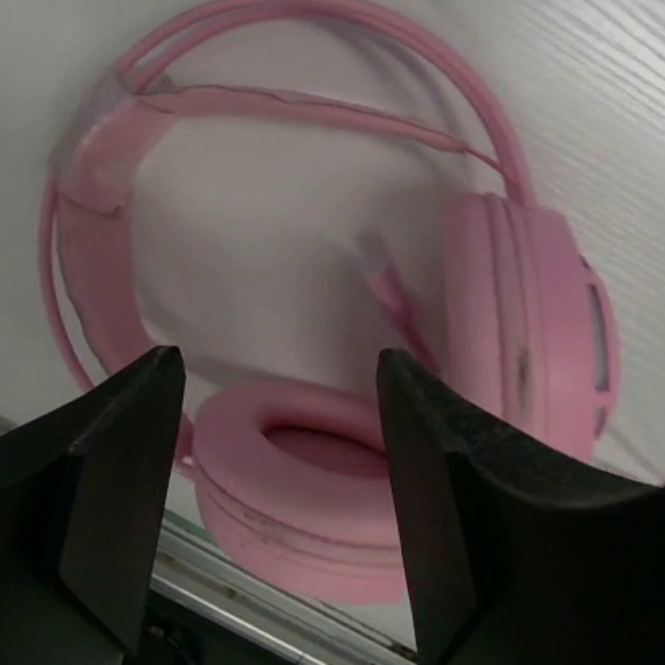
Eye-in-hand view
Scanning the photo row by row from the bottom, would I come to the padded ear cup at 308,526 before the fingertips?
Yes.

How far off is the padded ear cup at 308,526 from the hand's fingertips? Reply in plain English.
The distance separating the padded ear cup at 308,526 from the fingertips is 7.1 cm.

